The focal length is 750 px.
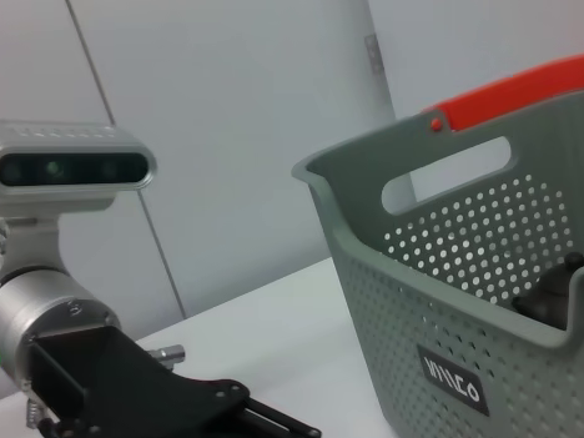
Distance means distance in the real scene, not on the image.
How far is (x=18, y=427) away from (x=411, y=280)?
476 millimetres

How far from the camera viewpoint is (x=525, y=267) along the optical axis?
1.935 ft

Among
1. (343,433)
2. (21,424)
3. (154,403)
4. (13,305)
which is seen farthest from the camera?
(21,424)

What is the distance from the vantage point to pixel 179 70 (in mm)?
775

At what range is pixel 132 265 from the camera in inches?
31.44

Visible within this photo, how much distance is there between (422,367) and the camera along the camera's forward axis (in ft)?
1.319

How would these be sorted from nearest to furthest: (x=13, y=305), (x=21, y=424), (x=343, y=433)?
1. (x=13, y=305)
2. (x=343, y=433)
3. (x=21, y=424)

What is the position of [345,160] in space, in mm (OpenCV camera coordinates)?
(37, -40, 521)

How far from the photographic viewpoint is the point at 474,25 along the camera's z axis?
2.216 ft

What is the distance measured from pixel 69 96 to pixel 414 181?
0.390 m

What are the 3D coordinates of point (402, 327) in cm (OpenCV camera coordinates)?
(6.0, 5.9, 41.0)

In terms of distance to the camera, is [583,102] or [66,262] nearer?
[583,102]

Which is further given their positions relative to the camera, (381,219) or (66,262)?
(66,262)

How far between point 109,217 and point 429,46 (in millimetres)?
366

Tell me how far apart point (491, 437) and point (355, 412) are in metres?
0.207

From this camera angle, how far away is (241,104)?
0.811 meters

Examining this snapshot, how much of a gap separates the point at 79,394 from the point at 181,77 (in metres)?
0.492

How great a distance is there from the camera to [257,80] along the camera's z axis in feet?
2.665

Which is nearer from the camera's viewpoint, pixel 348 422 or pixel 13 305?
pixel 13 305

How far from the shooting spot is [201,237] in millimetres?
825

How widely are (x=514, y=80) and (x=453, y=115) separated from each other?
0.054 m

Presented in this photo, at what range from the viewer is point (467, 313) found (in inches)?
12.49

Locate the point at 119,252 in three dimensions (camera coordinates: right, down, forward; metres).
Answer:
(-0.181, 0.035, 0.790)
